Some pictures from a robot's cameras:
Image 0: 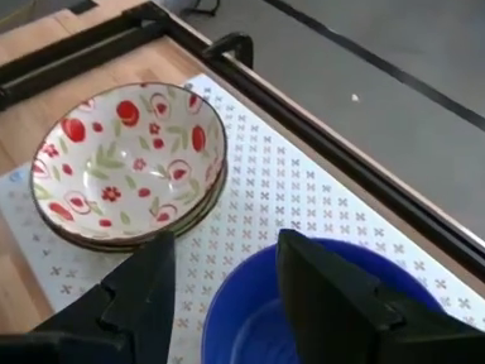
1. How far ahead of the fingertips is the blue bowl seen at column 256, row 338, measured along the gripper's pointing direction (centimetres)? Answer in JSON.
{"answer_cm": 8.9}
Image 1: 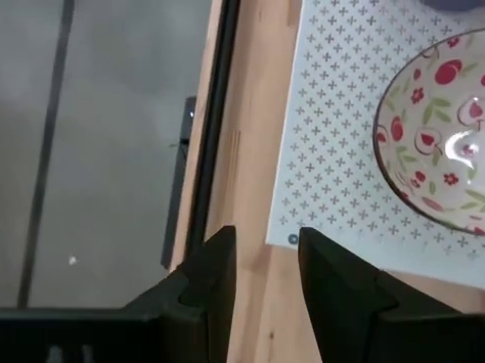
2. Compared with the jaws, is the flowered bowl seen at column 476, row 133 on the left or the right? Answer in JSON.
{"answer": "right"}
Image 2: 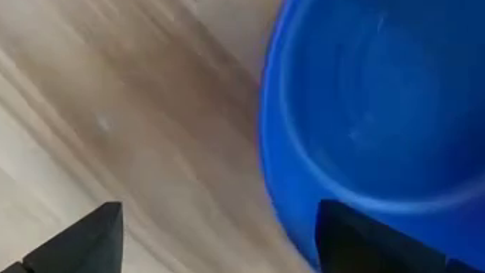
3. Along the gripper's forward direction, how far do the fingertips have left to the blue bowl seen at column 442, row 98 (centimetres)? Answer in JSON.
{"answer_cm": 4.4}
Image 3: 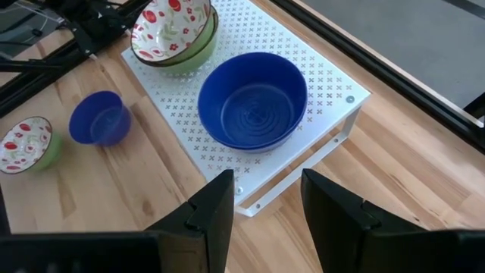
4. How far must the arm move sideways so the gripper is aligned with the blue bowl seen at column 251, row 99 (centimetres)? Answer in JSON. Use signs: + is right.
{"right_cm": -0.5}
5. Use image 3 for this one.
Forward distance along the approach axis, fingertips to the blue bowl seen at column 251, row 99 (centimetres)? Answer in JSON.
{"answer_cm": 20.9}
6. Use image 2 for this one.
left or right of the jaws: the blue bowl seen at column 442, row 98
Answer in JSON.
{"answer": "right"}
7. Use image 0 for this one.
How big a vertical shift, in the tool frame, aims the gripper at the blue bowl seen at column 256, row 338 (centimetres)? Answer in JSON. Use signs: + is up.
{"up_cm": -11.1}
